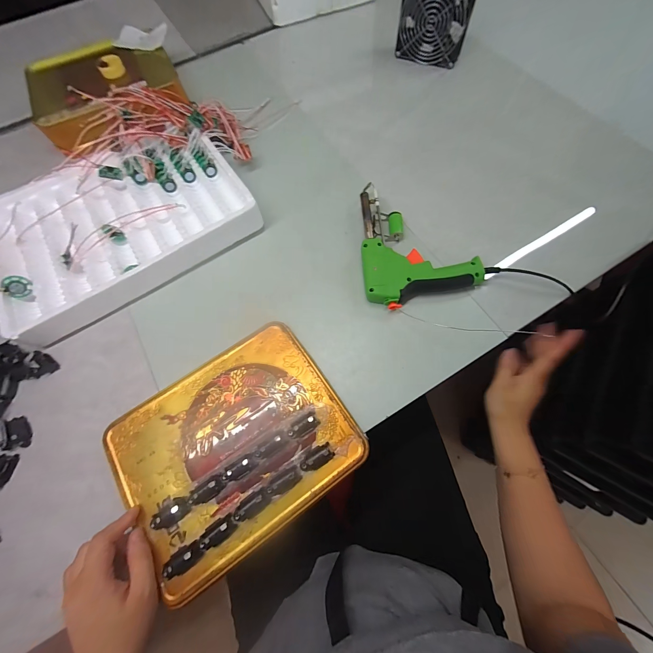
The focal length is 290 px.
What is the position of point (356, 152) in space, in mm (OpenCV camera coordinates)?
(51, -296, 492)

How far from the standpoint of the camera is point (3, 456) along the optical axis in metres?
0.321

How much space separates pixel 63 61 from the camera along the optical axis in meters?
0.526

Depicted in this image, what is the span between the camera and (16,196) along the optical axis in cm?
42.6

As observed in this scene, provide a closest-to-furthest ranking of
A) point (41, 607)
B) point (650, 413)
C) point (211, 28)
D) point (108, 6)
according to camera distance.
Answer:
1. point (41, 607)
2. point (650, 413)
3. point (108, 6)
4. point (211, 28)

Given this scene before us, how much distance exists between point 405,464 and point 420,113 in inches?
24.13

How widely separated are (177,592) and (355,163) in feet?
1.926

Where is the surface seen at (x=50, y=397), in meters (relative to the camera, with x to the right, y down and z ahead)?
(-0.339, 0.087, 0.354)

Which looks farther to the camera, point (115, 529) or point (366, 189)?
point (366, 189)

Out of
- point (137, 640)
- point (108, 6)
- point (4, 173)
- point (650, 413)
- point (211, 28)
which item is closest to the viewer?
point (137, 640)

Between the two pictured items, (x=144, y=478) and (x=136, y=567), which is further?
(x=144, y=478)

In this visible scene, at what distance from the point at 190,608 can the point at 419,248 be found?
941mm

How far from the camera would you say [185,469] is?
0.303 meters

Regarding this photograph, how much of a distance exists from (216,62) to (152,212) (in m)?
0.407

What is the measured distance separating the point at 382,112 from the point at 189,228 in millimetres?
411

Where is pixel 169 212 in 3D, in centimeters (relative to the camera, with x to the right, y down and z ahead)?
(-23.0, -16.6, 42.2)

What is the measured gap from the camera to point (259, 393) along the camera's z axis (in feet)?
1.083

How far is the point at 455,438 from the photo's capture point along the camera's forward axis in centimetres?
101.3

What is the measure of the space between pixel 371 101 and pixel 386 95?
1.24 inches

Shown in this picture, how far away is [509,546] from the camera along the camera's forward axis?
1.132 ft

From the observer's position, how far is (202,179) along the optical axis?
0.449m

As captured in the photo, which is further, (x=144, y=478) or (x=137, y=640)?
(x=144, y=478)

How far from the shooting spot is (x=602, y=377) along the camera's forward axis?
0.519m
